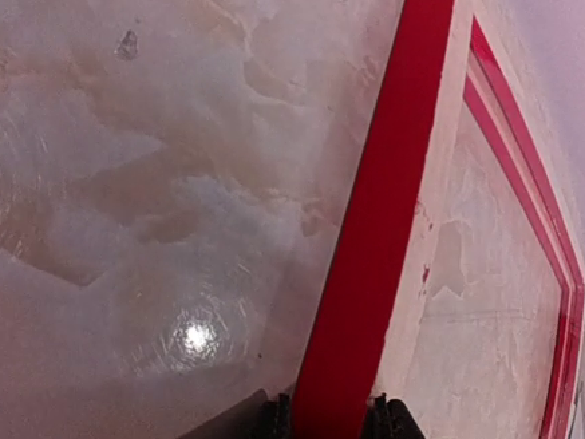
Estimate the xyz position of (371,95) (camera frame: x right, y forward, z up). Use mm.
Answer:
(23, 133, 36)

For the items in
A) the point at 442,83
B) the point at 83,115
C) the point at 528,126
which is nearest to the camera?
the point at 83,115

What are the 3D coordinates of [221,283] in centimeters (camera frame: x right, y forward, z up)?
(-1.4, 9.2, -1.3)

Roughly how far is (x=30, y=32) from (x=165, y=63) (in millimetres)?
27

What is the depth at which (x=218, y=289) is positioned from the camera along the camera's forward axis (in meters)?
0.09

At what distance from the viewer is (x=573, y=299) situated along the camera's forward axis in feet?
1.18

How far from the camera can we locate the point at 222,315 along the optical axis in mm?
92

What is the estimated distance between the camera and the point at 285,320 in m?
0.10

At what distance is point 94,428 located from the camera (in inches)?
2.76

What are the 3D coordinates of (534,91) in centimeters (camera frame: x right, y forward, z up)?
(17.5, 30.2, 9.1)

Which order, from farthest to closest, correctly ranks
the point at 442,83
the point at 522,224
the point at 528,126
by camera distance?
1. the point at 522,224
2. the point at 528,126
3. the point at 442,83

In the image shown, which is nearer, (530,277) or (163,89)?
(163,89)

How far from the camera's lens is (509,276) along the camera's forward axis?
9.13 inches

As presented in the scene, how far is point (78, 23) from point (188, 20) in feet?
0.08

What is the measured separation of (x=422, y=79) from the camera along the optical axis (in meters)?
0.13

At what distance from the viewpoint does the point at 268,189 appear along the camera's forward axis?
0.10 metres

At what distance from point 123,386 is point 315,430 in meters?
0.04

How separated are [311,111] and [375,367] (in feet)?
0.20

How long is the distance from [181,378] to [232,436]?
0.02 m

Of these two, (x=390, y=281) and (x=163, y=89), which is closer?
(x=163, y=89)

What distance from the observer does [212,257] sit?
0.297ft

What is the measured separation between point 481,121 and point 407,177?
0.10 meters

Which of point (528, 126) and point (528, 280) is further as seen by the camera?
point (528, 280)
